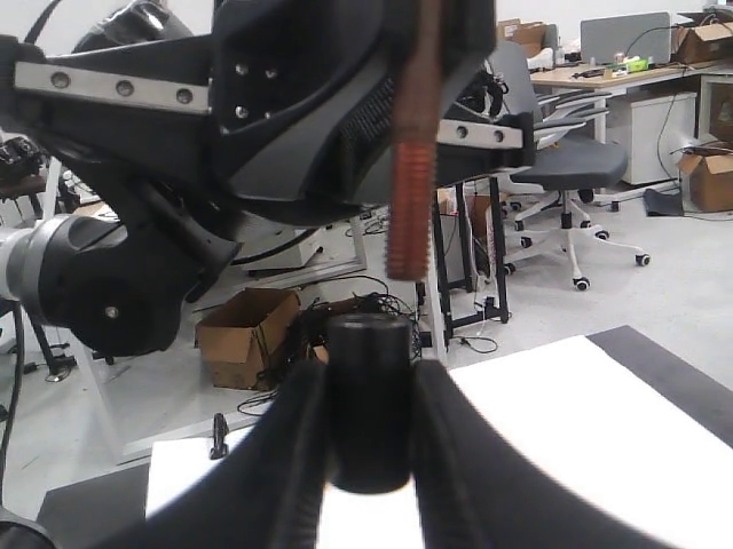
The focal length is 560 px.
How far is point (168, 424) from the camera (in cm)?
201.9
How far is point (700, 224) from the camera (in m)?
2.919
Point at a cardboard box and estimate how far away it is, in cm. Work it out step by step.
Position in the image: (708, 42)
Edges: (700, 26), (704, 60)
Size in pixels = √((704 - 700)² + (60 - 26)²) = 34 px
True size ≈ 19.6 cm
Depth = focal length · true size / size in pixels = 560 · 19.6 / 34 = 322.8 cm
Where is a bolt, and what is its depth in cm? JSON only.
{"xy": [60, 79], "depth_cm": 15.7}
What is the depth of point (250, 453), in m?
0.081
